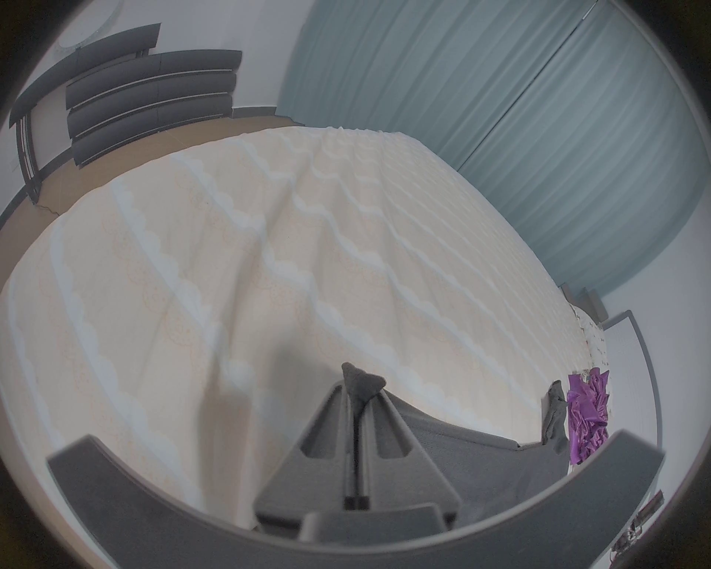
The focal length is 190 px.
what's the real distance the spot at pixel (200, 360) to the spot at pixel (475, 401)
0.237 m
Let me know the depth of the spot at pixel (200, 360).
0.089 m
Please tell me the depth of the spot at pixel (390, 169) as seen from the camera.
0.378 m
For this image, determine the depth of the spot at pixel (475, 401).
0.159 m
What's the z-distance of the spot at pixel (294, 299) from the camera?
0.135 m
